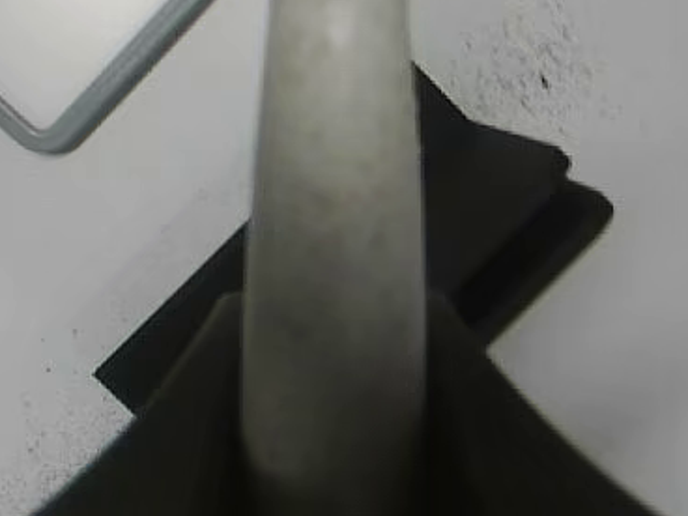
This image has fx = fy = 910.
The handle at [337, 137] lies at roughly 74 mm from the camera.
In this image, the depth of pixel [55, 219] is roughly 321 mm.
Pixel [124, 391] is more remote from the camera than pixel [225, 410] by 241 mm.
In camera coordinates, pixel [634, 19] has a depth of 313 mm.
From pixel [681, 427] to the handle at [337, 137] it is 305 mm.
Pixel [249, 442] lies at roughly 84 mm from the camera.
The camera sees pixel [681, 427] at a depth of 343 mm.
